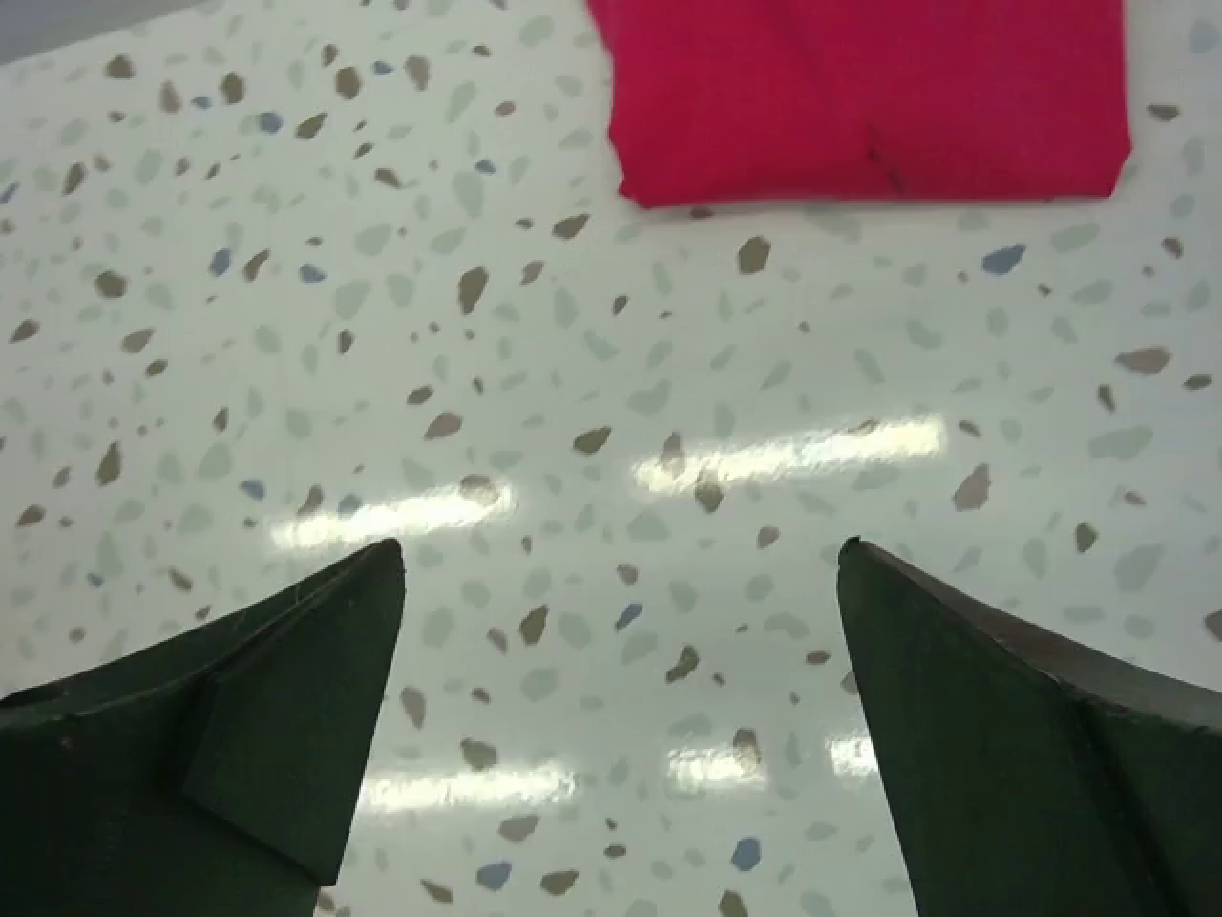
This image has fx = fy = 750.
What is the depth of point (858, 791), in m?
0.329
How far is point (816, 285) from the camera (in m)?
0.346
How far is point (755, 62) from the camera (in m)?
0.341
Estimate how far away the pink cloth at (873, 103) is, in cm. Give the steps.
True span ~ 22.1 cm
Opposite edges: (613, 103), (1125, 103)
Span in pixels = 1125 - 613 = 512 px
Distance = focal length * true span / span in pixels = 750 * 22.1 / 512 = 32.4 cm
